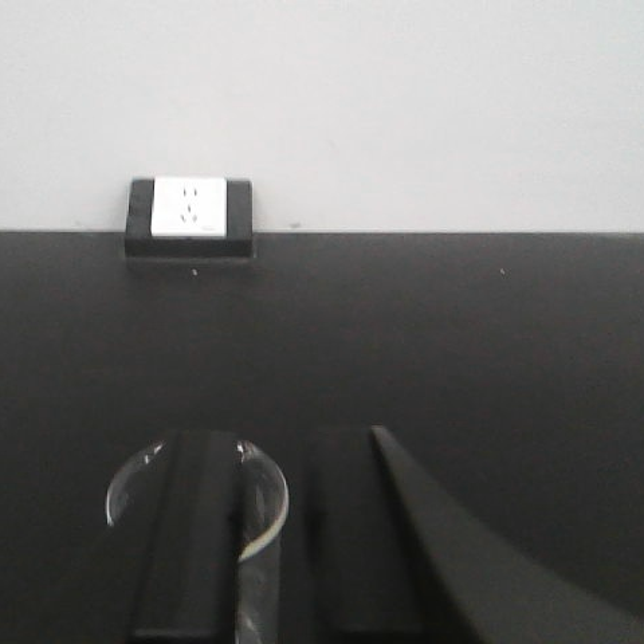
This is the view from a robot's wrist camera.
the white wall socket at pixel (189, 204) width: 0.086m.
